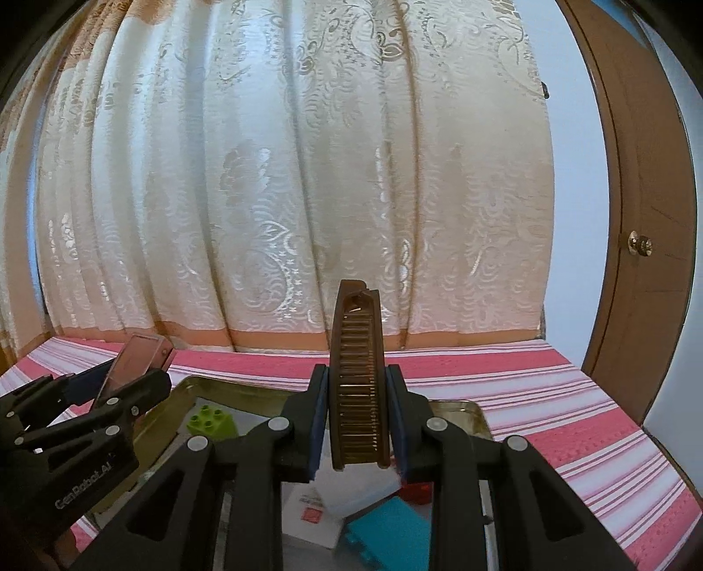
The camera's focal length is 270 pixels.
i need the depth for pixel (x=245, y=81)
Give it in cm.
Maybe 24.8 cm.
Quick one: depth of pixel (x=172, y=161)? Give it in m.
0.280 m, roughly.
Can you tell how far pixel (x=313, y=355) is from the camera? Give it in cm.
39.4 cm.
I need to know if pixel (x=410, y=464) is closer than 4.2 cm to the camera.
No.
